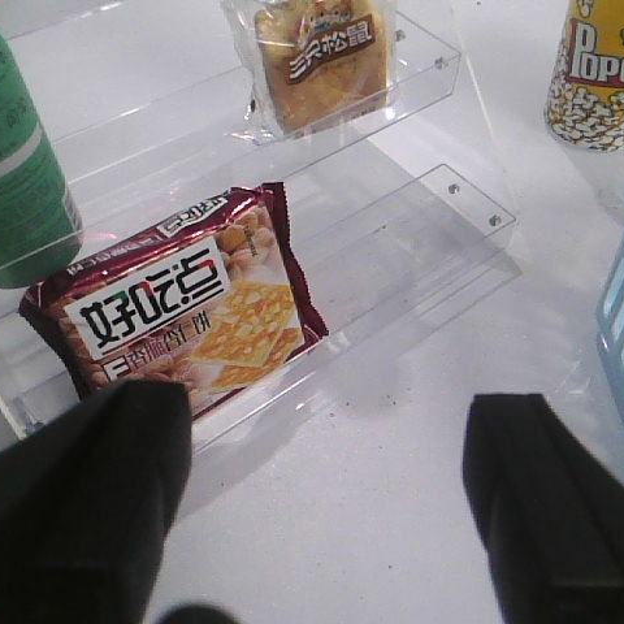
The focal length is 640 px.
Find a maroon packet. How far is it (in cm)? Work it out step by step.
Location: (196, 302)
Edges: (69, 372), (296, 261)
Size in pixels = sqrt((296 - 69)**2 + (372 - 261)**2) = 253 px
Physical size ~ 13.6 cm
Depth = focal length * physical size / size in pixels = 640 * 13.6 / 253 = 34.4 cm
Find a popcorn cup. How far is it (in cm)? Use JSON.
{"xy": [615, 39], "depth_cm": 48.3}
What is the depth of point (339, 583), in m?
0.343
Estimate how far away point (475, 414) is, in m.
0.107
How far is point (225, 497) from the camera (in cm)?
37.2
